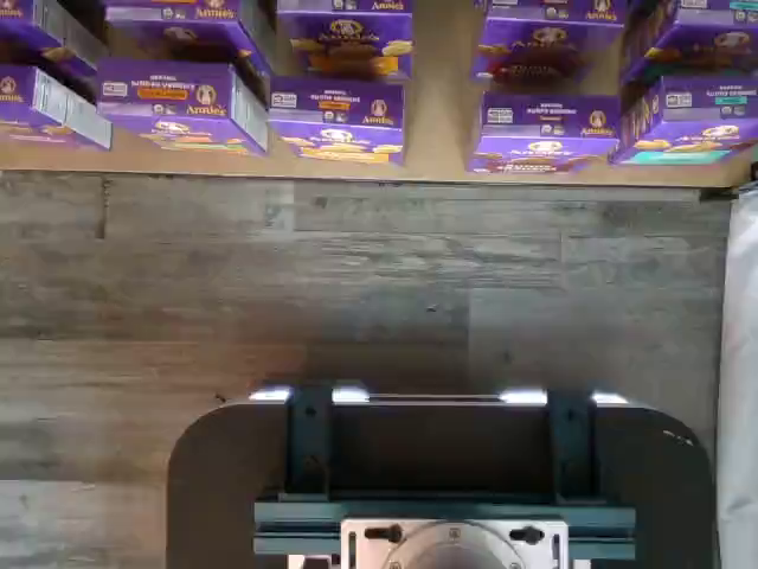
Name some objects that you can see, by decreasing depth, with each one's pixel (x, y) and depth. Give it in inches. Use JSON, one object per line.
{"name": "purple cracker box", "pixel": [333, 38], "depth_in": 31.2}
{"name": "purple cracker box", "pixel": [521, 40], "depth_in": 30.4}
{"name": "purple cracker box", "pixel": [203, 30], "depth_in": 29.8}
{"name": "purple cracker box", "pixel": [694, 36], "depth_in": 29.6}
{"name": "purple cracker box", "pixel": [34, 108], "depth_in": 29.5}
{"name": "purple cracker box", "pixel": [175, 106], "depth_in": 28.8}
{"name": "purple cracker box", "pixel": [320, 119], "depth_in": 28.7}
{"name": "purple cracker box", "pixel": [513, 134], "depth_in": 28.6}
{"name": "purple cracker box", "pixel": [680, 120], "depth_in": 28.5}

